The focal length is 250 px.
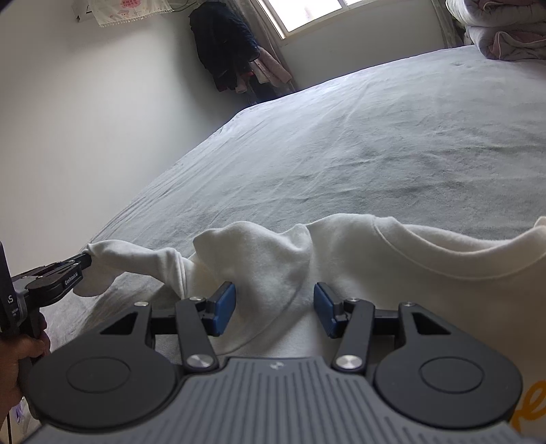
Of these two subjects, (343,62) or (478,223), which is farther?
(343,62)

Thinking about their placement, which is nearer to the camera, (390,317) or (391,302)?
(390,317)

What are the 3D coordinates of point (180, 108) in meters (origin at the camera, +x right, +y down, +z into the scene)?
(-0.793, -0.991, 1.857)

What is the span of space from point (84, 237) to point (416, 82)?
1768 mm

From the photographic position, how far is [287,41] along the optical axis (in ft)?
6.350

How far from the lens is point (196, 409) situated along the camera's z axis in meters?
0.040

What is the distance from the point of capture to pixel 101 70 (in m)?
1.271

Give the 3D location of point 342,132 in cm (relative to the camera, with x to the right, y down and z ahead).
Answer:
(11.2, -15.7, 39.2)

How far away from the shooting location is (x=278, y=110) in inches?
38.98

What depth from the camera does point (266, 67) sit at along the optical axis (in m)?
2.036

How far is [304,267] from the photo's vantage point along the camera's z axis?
147 mm

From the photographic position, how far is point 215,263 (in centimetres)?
15.1

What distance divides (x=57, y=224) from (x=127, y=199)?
532 millimetres

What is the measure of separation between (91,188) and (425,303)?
1763mm

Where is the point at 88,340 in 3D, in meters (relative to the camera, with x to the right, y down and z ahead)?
(-0.052, 0.032, 0.052)

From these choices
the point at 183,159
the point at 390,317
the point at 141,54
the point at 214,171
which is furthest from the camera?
the point at 141,54

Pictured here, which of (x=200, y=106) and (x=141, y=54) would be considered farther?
(x=200, y=106)

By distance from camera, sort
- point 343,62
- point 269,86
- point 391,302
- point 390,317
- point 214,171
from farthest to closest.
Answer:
point 269,86 → point 343,62 → point 214,171 → point 391,302 → point 390,317

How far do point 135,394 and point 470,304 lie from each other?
0.397ft

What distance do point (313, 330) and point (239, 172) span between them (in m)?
0.397

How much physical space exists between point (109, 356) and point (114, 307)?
302 millimetres

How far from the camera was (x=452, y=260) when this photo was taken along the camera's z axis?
0.088 m

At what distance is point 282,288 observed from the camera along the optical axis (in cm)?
13.9
